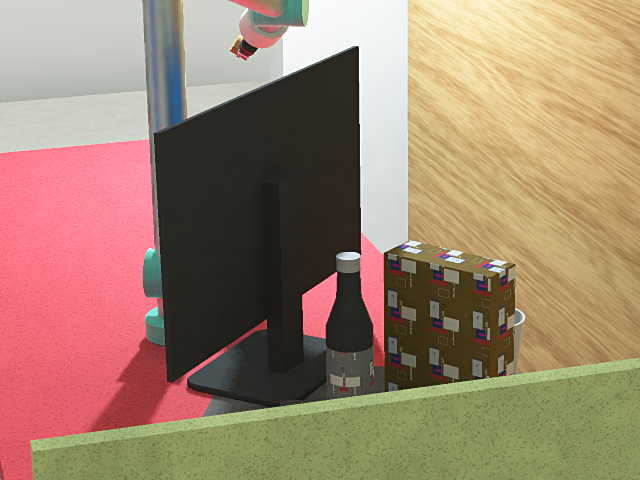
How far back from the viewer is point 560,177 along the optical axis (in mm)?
2787

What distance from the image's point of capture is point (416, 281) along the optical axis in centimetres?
209.3

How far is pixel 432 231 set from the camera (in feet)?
11.413

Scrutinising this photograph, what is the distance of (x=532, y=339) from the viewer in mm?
2990

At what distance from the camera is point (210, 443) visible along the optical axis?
4.260ft

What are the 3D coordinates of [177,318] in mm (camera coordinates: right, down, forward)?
(-175, 96, 2014)

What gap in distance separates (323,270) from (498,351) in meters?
0.366

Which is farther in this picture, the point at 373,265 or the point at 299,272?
the point at 373,265

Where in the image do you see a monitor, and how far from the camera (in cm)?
(258, 229), 216.2 cm

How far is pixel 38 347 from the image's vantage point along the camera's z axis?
7.742ft

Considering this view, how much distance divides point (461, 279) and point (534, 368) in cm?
98.9

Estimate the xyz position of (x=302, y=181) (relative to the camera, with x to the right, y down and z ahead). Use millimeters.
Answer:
(-24, -80, 2252)

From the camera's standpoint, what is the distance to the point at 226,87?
6412 mm

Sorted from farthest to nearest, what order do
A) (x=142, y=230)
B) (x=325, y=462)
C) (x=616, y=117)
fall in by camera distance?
(x=142, y=230)
(x=616, y=117)
(x=325, y=462)

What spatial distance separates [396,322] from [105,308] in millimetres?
562

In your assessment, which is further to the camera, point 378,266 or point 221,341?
point 378,266

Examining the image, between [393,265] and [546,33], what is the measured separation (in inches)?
32.40

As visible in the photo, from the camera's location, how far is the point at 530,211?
9.625 feet
